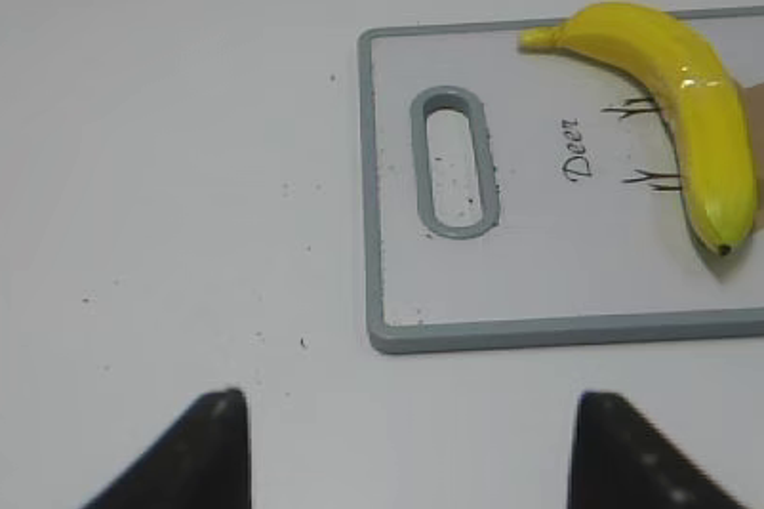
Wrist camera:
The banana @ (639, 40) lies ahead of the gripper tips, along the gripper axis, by 0.396 m.
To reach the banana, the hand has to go right.
